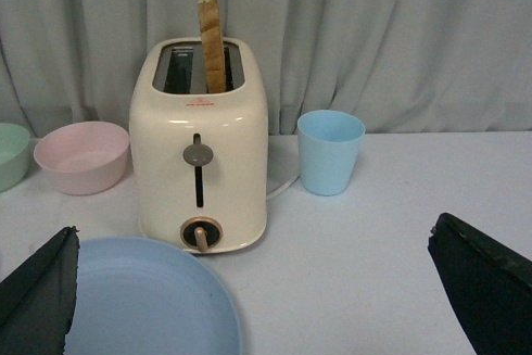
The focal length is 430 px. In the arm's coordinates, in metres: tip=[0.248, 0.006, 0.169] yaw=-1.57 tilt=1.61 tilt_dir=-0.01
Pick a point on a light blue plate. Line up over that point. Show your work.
Light blue plate: at (141, 317)
Going straight down, the gripper lands: below the picture
Offset right in the picture ≈ -0.068 m
Offset up in the picture ≈ 0.179 m
Picture right, in the arm's axes = (cos(yaw), sin(yaw)) = (cos(-1.57), sin(-1.57)) = (0.001, -1.000)
Picture up, in the arm's axes = (-sin(yaw), cos(yaw)) = (1.000, 0.001)
Move = offset right · picture right + offset up · picture up = -0.068 · (0.001, -1.000) + 0.179 · (1.000, 0.001) = (0.179, 0.068) m
Target = tip + move = (0.248, 0.006) + (0.179, 0.068) = (0.427, 0.074) m
Distance to move = √(0.179² + 0.068²) = 0.191 m
Already lined up (within 0.02 m)? 0.191 ≥ 0.02, so no
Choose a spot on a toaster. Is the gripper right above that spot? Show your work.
Toaster: at (163, 149)
Going straight down, the gripper lands: below the picture
Offset right in the picture ≈ -0.045 m
Offset up in the picture ≈ 0.245 m
Picture right, in the arm's axes = (cos(yaw), sin(yaw)) = (cos(-1.57), sin(-1.57)) = (0.001, -1.000)
Picture up, in the arm's axes = (-sin(yaw), cos(yaw)) = (1.000, 0.001)
Move = offset right · picture right + offset up · picture up = -0.045 · (0.001, -1.000) + 0.245 · (1.000, 0.001) = (0.245, 0.045) m
Target = tip + move = (0.248, 0.006) + (0.245, 0.045) = (0.493, 0.051) m
Distance to move = √(0.245² + 0.045²) = 0.249 m
Lined up (within 0.02 m)? 0.249 ≥ 0.02, so no
